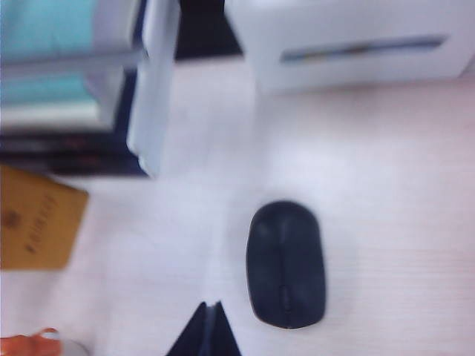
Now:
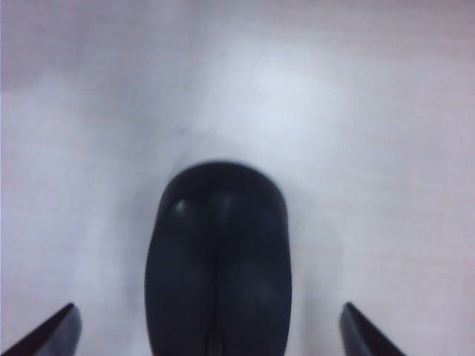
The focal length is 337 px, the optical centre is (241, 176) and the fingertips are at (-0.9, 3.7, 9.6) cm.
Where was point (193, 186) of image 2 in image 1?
[267, 212]
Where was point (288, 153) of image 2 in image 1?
[318, 193]
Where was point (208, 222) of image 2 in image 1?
[276, 230]
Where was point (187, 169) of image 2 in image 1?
[263, 207]
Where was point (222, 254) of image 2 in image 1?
[285, 247]
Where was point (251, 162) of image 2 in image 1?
[298, 199]
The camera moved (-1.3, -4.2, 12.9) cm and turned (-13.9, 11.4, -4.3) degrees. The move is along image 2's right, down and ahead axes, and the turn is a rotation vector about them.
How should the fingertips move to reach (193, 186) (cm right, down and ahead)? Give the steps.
In image 1: (267, 212)
Lens distortion: small
Corrected for the turn = (267, 212) rotated by (13.9, -11.4, 4.3) degrees = (200, 129)
Disparity in y = 129 - 186 = -57 px
Pixels from centre = 129 - 176 = -47 px
Depth = (focal length * move down - pixels from centre * move ahead) / disparity = (337 * (-4.2) - (-47) * 12.9) / (-57) = (-1415.4 - (-606.3)) / (-57) = -809.1 / (-57) = 14.2 cm
Right of the camera = (x - centre x) * depth / focal length = (193 - 241) * 14.2 / 337 = -2.0 cm
Down from the camera = (y - centre y) * depth / focal length = (186 - 176) * 14.2 / 337 = 0.4 cm
From the fingertips = (right, down, depth) - fingertips = (-2.0, 0.4, 14.2) - (-0.9, 3.7, 9.6) = (-1.1, -3.3, 4.6) cm
If I closed now, would that point be between the fingertips? no
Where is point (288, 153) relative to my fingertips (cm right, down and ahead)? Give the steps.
In image 1: (318, 193)
Lens distortion: small
Corrected for the turn = (318, 193) rotated by (13.9, -11.4, 4.3) degrees = (252, 114)
Disparity in y = 114 - 153 = -39 px
Pixels from centre = 114 - 176 = -62 px
Depth = (focal length * move down - pixels from centre * move ahead) / disparity = (337 * (-4.2) - (-62) * 12.9) / (-39) = (-1415.4 - (-799.8)) / (-39) = -615.6 / (-39) = 15.8 cm
Right of the camera = (x - centre x) * depth / focal length = (288 - 241) * 15.8 / 337 = 2.2 cm
Down from the camera = (y - centre y) * depth / focal length = (153 - 176) * 15.8 / 337 = -1.1 cm
From the fingertips = (right, down, depth) - fingertips = (2.2, -1.1, 15.8) - (-0.9, 3.7, 9.6) = (3.1, -4.8, 6.2) cm
If I closed now, would that point be between the fingertips? no
